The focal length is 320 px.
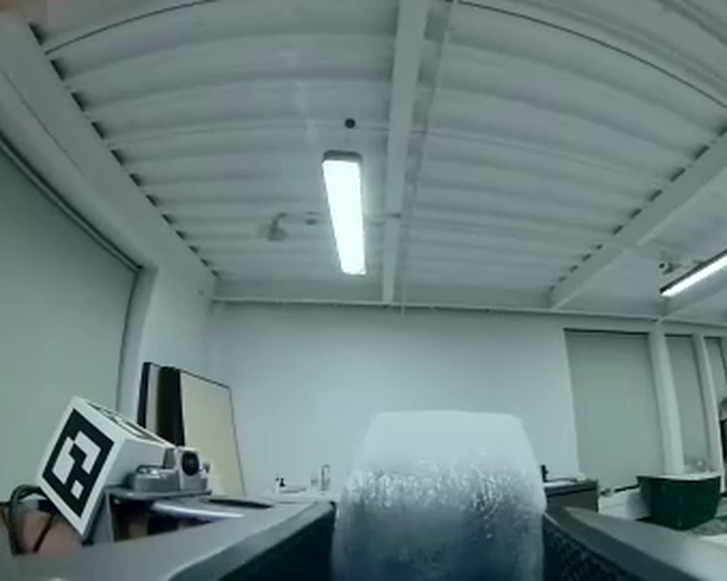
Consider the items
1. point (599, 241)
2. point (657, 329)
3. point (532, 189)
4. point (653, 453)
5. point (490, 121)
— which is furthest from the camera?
point (657, 329)

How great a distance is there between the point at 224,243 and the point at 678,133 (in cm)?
369.1

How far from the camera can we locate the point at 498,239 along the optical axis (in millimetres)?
2754

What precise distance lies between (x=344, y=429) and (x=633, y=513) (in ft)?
12.33

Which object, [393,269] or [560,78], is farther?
[393,269]

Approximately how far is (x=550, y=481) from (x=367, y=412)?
7.148 feet

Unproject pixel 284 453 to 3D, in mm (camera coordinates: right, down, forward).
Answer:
(-894, 1661, 3175)

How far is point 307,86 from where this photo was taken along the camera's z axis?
5.556 feet

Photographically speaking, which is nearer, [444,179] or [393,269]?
[444,179]

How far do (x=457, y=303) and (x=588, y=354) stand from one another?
2.04 metres

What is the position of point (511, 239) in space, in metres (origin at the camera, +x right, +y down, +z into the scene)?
(1.294, -0.499, 2.713)

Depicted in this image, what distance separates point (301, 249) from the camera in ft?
10.50

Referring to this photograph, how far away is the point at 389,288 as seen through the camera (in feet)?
10.93

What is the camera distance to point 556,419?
3.10 meters

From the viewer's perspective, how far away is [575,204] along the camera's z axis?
218.9 centimetres

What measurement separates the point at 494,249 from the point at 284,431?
2837mm

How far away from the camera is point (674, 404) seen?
3.01 m

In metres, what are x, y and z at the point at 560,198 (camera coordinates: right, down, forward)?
(1.445, -0.759, 2.160)

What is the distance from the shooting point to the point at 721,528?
1.48 m

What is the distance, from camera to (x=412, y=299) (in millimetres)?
3632

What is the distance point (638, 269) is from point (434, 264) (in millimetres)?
2317

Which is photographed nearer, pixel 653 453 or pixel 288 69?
pixel 288 69

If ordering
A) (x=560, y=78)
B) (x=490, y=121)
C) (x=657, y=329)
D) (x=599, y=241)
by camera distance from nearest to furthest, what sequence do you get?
(x=560, y=78) → (x=490, y=121) → (x=599, y=241) → (x=657, y=329)
